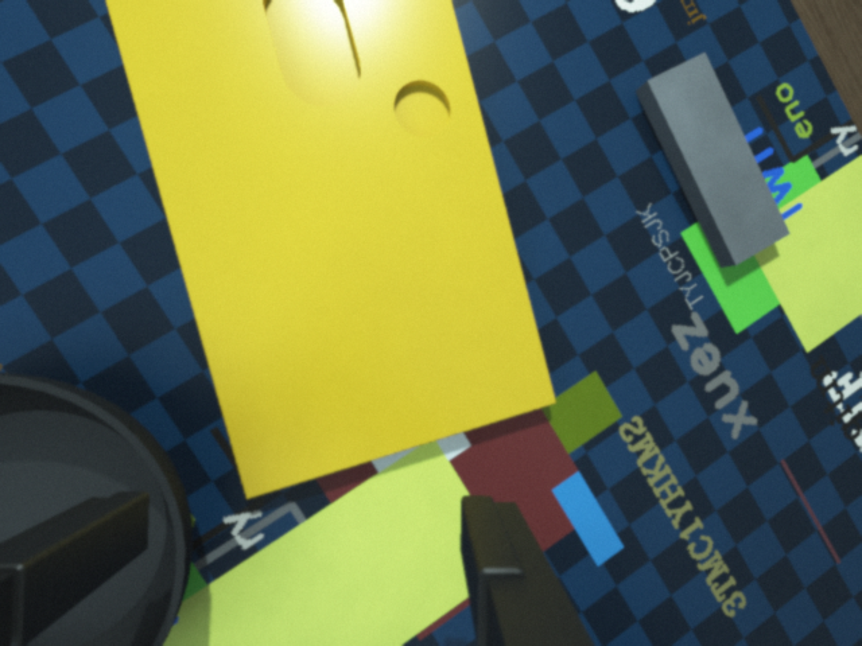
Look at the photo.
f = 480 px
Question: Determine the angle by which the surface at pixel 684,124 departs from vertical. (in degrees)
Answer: 90

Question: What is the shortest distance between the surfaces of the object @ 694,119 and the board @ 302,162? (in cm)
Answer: 7

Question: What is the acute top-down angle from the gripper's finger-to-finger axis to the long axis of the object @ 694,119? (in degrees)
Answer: 61

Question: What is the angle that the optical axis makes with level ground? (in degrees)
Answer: 81

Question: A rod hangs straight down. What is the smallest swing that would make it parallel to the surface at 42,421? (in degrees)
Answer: 90

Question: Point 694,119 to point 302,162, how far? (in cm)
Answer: 16

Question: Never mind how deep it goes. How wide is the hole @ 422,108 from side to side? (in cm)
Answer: 2

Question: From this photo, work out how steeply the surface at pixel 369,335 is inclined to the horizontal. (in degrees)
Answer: 0

